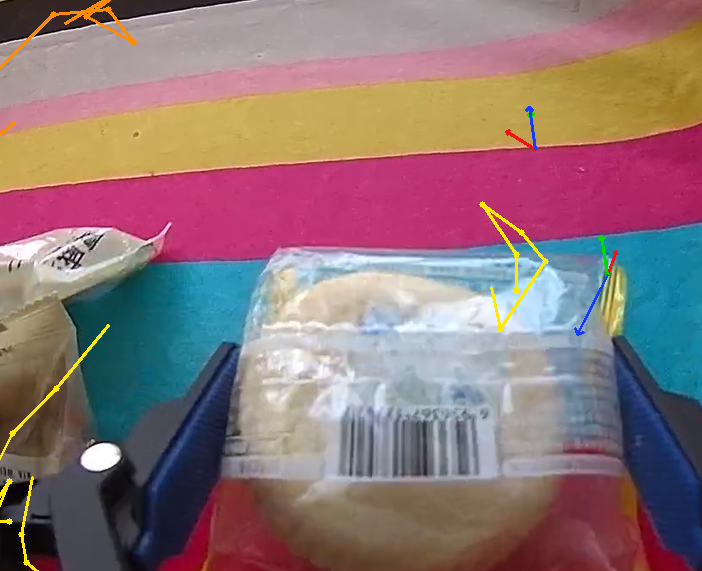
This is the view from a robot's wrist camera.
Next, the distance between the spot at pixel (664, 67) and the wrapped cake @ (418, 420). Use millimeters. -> 179 millimeters
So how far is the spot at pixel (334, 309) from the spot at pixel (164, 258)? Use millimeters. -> 97 millimeters
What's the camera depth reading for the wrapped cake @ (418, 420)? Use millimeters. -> 92 millimeters
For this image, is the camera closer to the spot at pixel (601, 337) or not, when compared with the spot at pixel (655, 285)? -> yes
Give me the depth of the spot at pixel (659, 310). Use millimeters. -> 138 millimeters
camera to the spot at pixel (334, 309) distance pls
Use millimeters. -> 106 millimeters
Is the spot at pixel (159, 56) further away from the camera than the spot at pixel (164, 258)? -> yes
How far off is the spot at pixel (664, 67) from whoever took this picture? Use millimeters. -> 173 millimeters
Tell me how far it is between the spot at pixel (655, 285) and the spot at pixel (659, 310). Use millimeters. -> 9 millimeters
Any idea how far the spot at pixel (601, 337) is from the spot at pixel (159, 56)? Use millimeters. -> 252 millimeters
